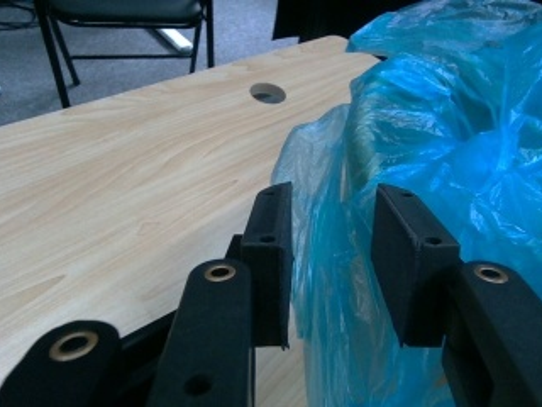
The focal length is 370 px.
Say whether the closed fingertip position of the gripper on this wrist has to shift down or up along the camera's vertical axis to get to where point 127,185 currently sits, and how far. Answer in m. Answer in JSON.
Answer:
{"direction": "up", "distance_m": 0.025}

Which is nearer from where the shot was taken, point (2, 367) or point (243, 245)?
point (243, 245)

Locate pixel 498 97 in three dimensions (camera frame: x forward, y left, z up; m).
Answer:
(0.165, -0.108, 0.050)

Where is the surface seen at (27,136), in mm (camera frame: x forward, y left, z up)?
(388, 243, 67)

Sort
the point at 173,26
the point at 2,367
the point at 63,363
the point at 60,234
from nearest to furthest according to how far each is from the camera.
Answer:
the point at 63,363 < the point at 2,367 < the point at 60,234 < the point at 173,26

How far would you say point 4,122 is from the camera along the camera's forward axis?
123.6 centimetres

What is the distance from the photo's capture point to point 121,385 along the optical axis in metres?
0.061

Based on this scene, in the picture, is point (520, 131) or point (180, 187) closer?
point (520, 131)

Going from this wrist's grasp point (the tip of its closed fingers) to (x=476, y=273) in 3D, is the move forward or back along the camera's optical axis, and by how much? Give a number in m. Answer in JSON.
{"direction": "back", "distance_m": 0.043}

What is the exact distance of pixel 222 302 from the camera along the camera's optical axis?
0.065 metres

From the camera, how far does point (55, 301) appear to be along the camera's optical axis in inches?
11.22

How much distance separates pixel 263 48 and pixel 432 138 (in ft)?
5.906

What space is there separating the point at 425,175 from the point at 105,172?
323 millimetres

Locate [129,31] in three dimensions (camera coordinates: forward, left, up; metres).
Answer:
(1.693, 0.629, 0.771)

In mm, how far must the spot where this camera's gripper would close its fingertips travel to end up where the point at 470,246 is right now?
46

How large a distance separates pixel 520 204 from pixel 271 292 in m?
0.115

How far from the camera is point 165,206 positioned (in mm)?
356

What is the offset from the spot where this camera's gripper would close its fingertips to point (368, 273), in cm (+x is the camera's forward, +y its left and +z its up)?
(0.7, -1.4, -1.6)

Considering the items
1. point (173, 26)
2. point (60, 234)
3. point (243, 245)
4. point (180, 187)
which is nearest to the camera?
point (243, 245)

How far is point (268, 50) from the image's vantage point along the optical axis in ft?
5.891

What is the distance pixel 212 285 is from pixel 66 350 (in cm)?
2.4

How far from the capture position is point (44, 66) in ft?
4.800

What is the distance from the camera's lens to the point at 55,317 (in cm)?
27.7

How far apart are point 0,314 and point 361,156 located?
0.277 meters

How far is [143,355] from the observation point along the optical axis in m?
0.067

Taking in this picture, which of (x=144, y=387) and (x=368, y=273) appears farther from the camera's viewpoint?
(x=368, y=273)

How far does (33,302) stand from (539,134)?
33.7 centimetres
